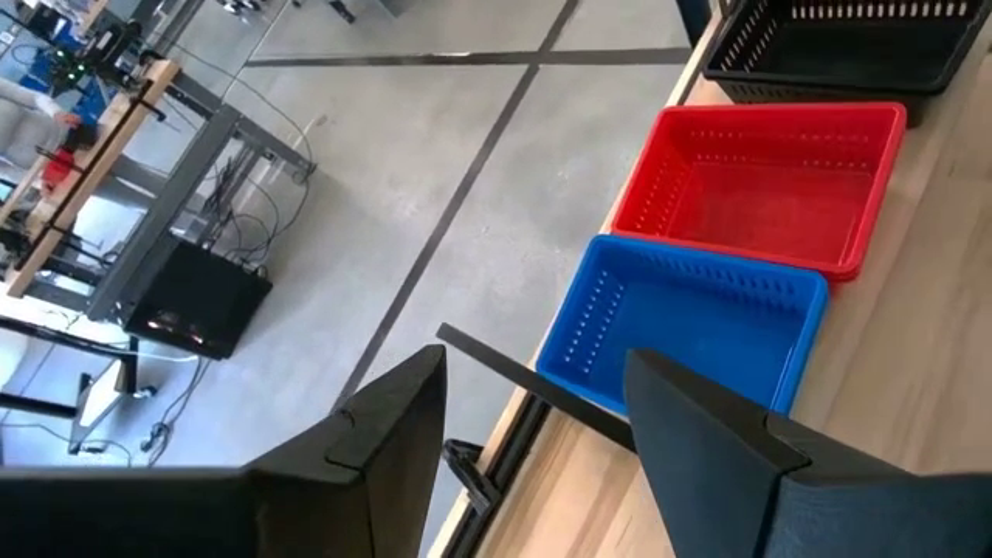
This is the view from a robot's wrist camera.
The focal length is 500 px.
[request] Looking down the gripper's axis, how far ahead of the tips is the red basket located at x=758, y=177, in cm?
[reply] ~30.0 cm.
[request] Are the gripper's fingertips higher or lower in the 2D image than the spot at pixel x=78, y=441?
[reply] Higher.
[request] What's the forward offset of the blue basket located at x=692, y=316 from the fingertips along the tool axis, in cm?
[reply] ~24.1 cm.
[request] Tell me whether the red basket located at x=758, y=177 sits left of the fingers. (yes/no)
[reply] No.
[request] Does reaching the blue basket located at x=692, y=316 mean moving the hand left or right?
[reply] Right.
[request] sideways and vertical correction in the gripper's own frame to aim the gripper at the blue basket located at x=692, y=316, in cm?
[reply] Right: 13.0 cm, down: 9.3 cm.
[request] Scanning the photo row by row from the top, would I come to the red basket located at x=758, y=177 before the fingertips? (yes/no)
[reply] Yes.
